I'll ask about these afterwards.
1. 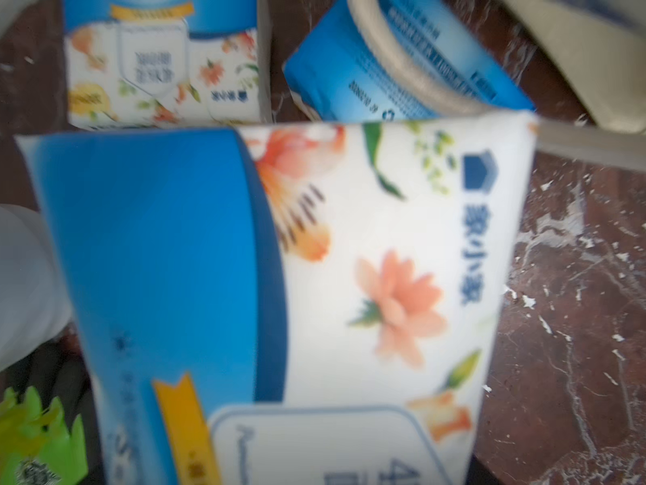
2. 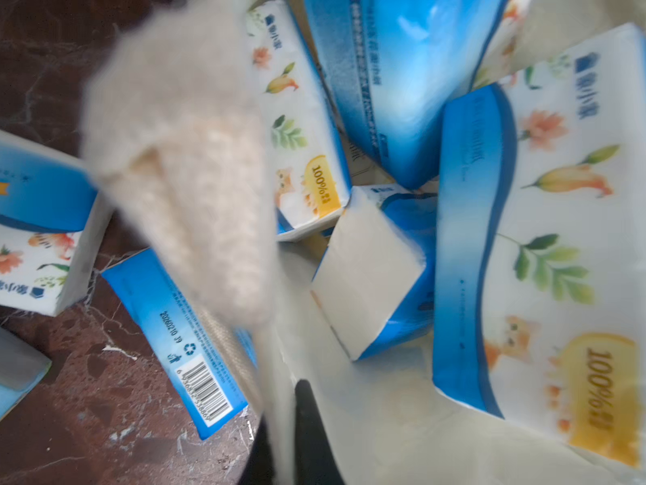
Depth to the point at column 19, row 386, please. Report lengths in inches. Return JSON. {"estimate_in": 5.9}
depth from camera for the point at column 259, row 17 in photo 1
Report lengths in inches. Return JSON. {"estimate_in": 6.8}
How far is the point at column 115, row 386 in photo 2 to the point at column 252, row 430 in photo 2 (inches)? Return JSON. {"estimate_in": 5.2}
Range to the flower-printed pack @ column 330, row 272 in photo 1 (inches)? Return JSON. {"estimate_in": 1.8}
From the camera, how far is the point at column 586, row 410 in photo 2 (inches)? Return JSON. {"estimate_in": 4.1}
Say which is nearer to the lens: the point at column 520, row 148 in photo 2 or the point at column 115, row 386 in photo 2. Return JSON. {"estimate": "point at column 520, row 148 in photo 2"}
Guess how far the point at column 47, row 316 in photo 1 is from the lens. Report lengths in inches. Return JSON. {"estimate_in": 6.9}
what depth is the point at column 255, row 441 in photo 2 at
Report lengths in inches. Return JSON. {"estimate_in": 2.6}
